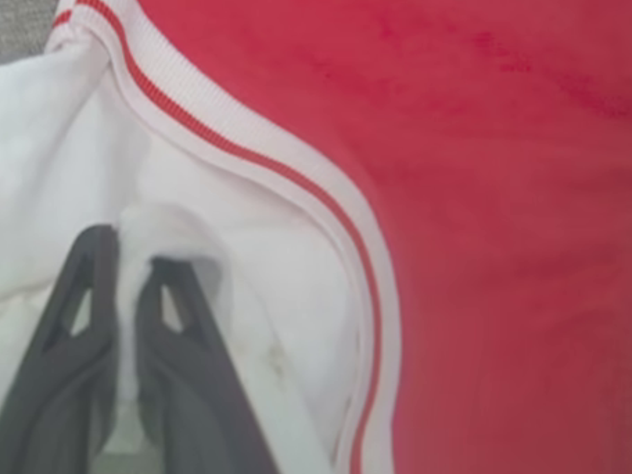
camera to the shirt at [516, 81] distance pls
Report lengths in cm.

18.8 cm.

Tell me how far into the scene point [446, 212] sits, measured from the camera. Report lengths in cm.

17.2 cm.

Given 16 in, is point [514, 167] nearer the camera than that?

Yes.

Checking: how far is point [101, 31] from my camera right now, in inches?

5.6 in.

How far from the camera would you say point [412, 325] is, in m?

0.164 m.

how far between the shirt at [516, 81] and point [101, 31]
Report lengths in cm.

10.7 cm.

